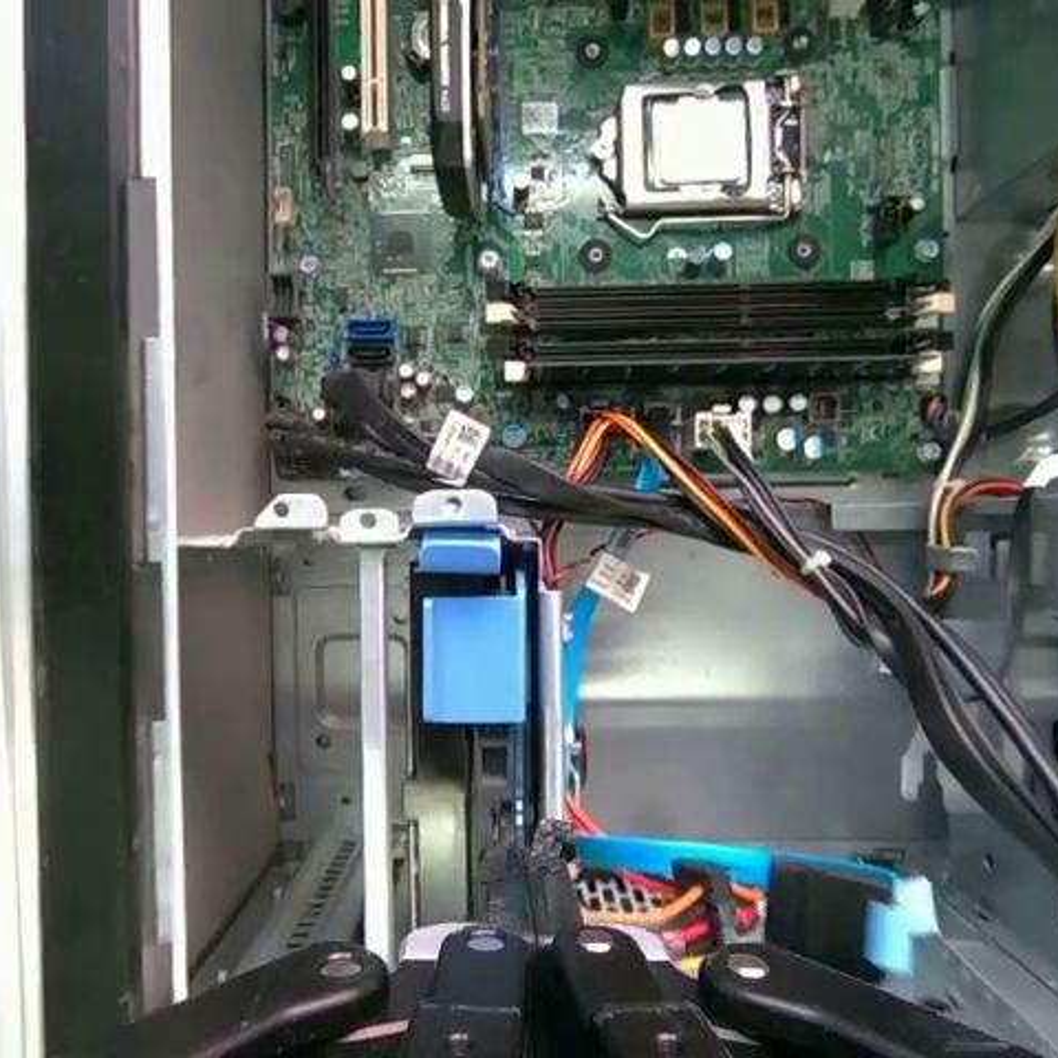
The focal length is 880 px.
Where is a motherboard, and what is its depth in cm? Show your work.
Pixel: (662, 210)
Edge pixels: (272, 238), (944, 238)
Size in pixels = 944 − 272 = 672 px
Actual size ≈ 24.4 cm
Depth = focal length × actual size ÷ size in pixels = 880 × 24.4 ÷ 672 = 32.0 cm
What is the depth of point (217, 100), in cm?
27.2
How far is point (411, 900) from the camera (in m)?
0.186
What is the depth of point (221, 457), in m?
0.269
